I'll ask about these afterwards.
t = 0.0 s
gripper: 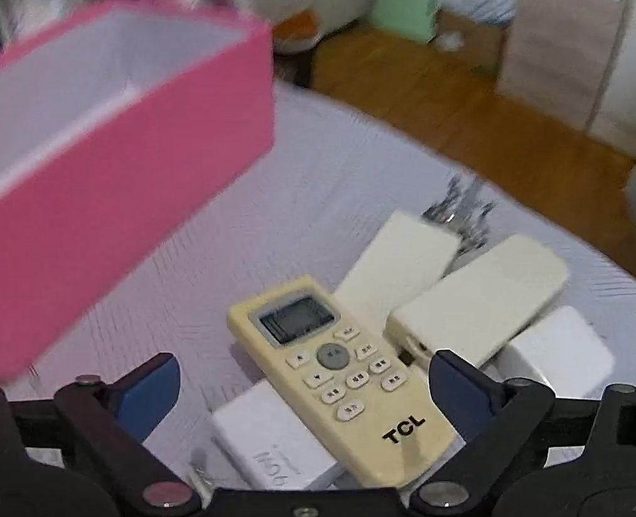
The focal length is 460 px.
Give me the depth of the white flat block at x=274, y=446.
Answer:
approx. 197 mm
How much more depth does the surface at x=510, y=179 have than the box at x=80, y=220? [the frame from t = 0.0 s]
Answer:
approx. 1233 mm
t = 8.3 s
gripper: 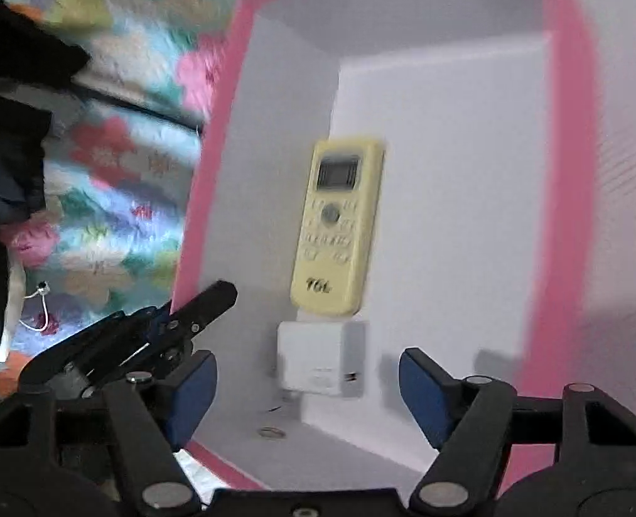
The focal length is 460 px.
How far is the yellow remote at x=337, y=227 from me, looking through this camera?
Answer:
approx. 320 mm
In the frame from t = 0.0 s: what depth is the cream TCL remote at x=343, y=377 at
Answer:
approx. 209 mm
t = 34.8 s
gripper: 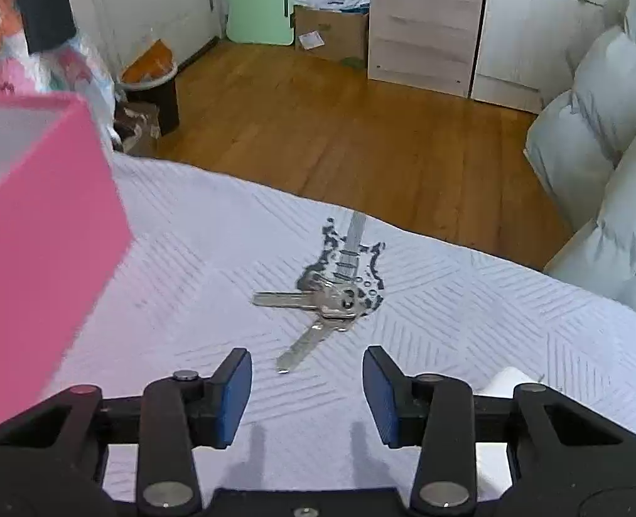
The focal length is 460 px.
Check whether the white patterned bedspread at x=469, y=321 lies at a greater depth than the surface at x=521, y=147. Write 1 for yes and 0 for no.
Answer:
0
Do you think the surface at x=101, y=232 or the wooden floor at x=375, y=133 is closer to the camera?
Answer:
the surface at x=101, y=232
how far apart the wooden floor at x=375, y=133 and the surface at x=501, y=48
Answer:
approx. 637 mm
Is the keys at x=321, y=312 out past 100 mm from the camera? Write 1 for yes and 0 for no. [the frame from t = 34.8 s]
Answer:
1
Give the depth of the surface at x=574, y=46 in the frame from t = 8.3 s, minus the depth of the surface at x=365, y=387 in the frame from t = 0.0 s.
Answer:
-49 mm
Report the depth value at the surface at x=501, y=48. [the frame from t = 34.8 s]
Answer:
approx. 1602 mm
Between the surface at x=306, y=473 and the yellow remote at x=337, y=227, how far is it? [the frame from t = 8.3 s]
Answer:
approx. 161 mm
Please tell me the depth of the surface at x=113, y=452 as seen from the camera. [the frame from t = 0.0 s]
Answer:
approx. 65 mm
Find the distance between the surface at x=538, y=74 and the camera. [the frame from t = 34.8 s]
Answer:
approx. 1614 mm
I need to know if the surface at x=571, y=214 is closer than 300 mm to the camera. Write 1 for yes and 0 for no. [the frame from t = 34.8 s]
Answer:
0
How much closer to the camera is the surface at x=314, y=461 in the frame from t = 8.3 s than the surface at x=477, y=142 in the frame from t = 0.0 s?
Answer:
1341 mm
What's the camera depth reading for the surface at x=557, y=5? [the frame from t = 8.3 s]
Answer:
approx. 143 mm
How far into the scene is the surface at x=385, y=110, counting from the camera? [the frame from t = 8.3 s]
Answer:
approx. 325 mm
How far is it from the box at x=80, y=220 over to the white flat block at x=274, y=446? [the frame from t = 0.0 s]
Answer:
approx. 158 mm
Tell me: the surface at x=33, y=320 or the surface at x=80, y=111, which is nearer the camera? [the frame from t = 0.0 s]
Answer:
the surface at x=33, y=320
